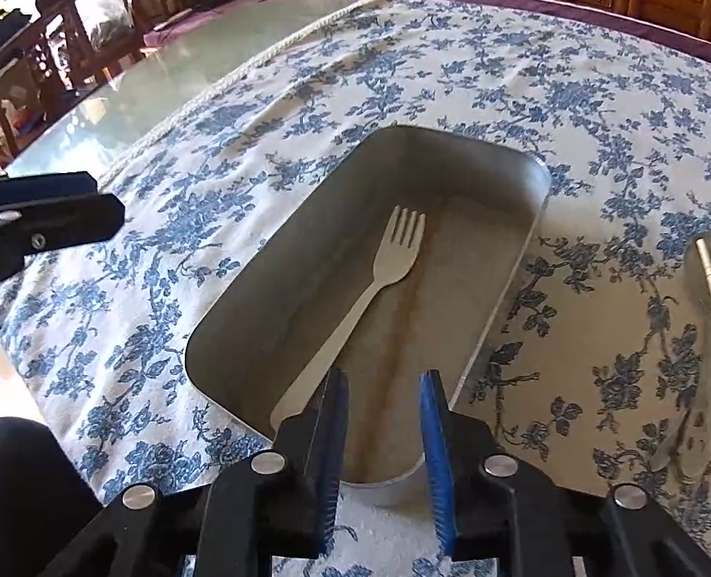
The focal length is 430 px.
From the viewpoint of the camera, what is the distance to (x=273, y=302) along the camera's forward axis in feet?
0.775

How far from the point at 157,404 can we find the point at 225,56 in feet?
1.883

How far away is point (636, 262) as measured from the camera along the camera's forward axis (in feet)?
0.775

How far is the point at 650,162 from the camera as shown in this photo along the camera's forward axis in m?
0.292

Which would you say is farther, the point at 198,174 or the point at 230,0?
the point at 230,0

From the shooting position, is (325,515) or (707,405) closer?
(325,515)

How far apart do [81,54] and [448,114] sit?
4.616 ft

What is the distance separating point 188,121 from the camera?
1.488ft

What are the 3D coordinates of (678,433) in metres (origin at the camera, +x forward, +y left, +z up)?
(0.167, -0.168, -0.078)

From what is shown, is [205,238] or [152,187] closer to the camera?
[205,238]

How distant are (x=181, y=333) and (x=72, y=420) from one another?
104 millimetres

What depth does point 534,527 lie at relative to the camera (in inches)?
2.27

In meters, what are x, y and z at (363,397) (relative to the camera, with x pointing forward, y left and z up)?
(0.218, -0.004, -0.057)

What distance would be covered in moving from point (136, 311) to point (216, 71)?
43.4 cm

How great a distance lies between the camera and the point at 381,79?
0.424m

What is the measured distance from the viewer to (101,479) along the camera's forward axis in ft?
0.675

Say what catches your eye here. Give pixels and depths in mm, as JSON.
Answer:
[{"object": "pale fork", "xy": [369, 296], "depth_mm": 249}]

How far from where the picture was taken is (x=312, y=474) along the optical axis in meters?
0.079
